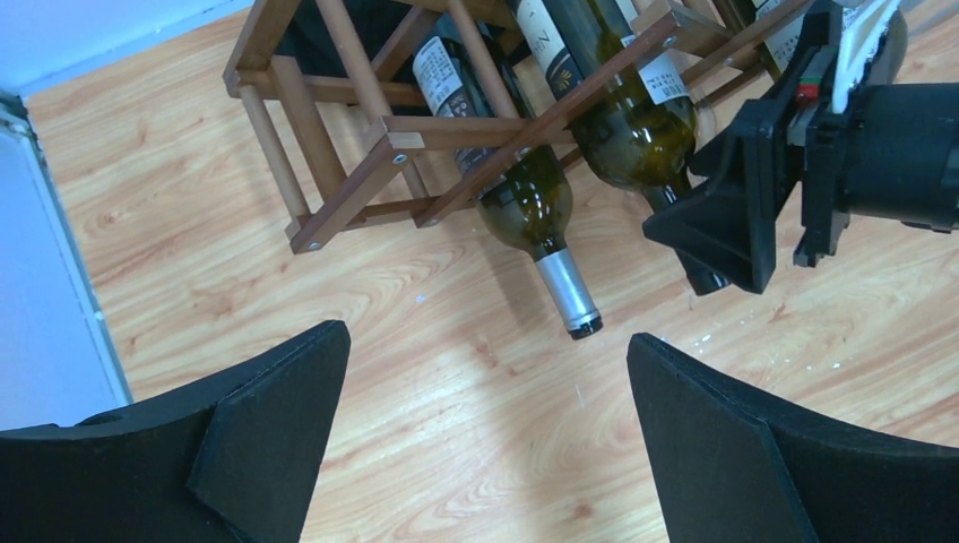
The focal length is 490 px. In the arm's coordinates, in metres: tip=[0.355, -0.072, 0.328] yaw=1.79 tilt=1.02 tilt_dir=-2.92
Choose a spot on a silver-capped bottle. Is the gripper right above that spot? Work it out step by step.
Silver-capped bottle: at (532, 204)
Going straight down, the gripper lands at: (495, 346)
Offset right in the image ≈ 0.027 m
Offset up in the image ≈ 0.105 m
Image right, in the arm's axes = (cos(yaw), sin(yaw)) = (cos(1.79), sin(1.79)) = (-0.217, 0.976)
Image up, in the arm's axes = (-sin(yaw), cos(yaw)) = (-0.976, -0.217)
Move = offset right · image right + offset up · image up = 0.027 · (-0.217, 0.976) + 0.105 · (-0.976, -0.217) = (-0.108, 0.004) m
Goal = tip + move = (0.355, -0.072) + (-0.108, 0.004) = (0.247, -0.068) m
Length of the move = √((-0.108)² + 0.004²) = 0.108 m
Lined up (within 0.02 m)? 0.108 ≥ 0.02, so no
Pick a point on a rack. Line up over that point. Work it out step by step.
Rack: at (390, 138)
Going straight down, the gripper lands at: (495, 346)
Offset right in the image ≈ -0.047 m
Offset up in the image ≈ 0.091 m
Image right, in the arm's axes = (cos(yaw), sin(yaw)) = (cos(1.79), sin(1.79)) = (-0.217, 0.976)
Image up, in the arm's axes = (-sin(yaw), cos(yaw)) = (-0.976, -0.217)
Move = offset right · image right + offset up · image up = -0.047 · (-0.217, 0.976) + 0.091 · (-0.976, -0.217) = (-0.079, -0.066) m
Goal = tip + move = (0.355, -0.072) + (-0.079, -0.066) = (0.276, -0.138) m
Length of the move = √((-0.079)² + (-0.066)²) = 0.103 m
Lined up already (within 0.02 m)? 0.103 ≥ 0.02, so no
